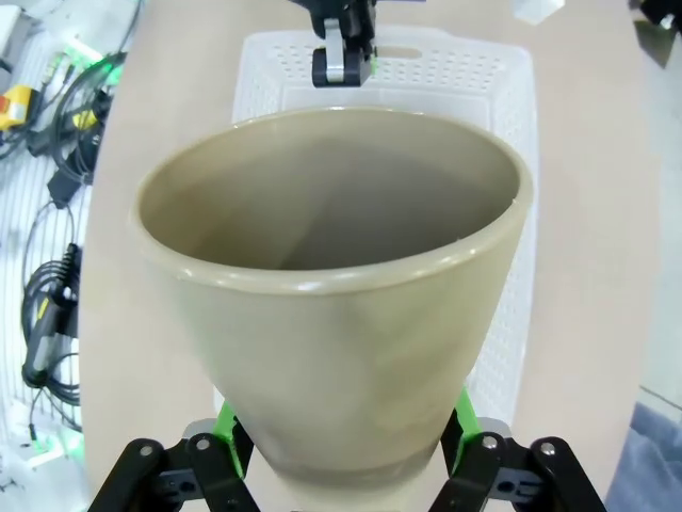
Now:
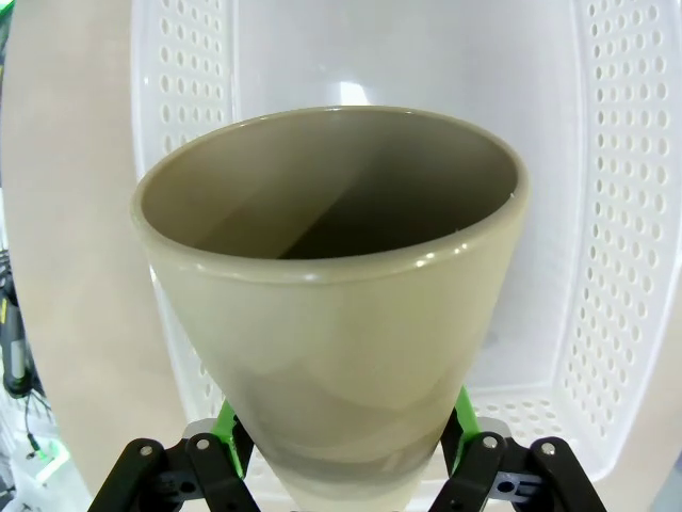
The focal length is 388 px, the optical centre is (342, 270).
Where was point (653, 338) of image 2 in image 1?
[519, 327]
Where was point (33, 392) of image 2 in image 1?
[44, 388]
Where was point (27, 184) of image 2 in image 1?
[117, 202]
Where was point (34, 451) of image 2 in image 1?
[30, 442]
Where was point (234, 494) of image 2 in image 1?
on the gripper
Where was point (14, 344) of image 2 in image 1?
[44, 338]
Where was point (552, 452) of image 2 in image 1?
on the gripper
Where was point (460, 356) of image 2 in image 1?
on the gripper
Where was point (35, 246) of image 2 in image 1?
[112, 248]
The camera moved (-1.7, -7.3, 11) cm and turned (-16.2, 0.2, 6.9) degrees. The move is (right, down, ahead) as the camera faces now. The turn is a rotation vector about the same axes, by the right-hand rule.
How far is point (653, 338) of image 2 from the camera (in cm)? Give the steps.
Match in image 1: (519, 327)
Lens distortion: too large to triangulate
Estimated depth ~ 12.6 cm
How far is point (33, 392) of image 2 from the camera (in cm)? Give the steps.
Match in image 1: (44, 388)
Lens distortion: too large to triangulate
Estimated depth ~ 44.6 cm
